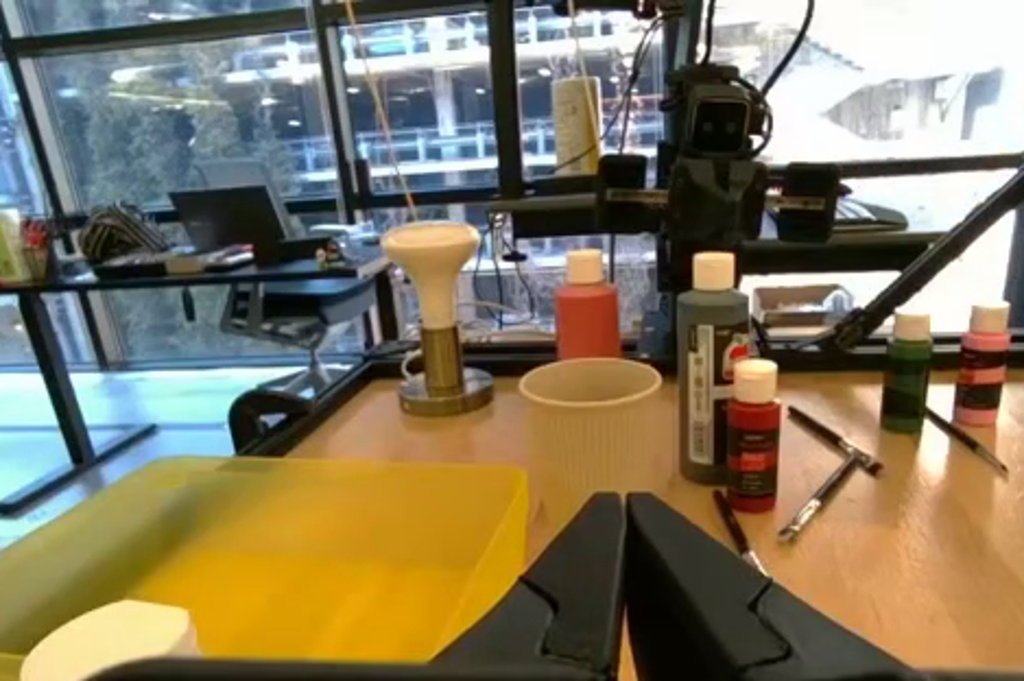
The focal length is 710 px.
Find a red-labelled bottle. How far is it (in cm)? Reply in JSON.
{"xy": [756, 411], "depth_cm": 44.8}
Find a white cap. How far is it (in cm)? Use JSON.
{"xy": [712, 263], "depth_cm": 47.5}
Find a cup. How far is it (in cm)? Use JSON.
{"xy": [601, 448], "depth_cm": 39.4}
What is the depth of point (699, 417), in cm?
49.7
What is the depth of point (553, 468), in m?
0.408
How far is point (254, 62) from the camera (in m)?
3.339
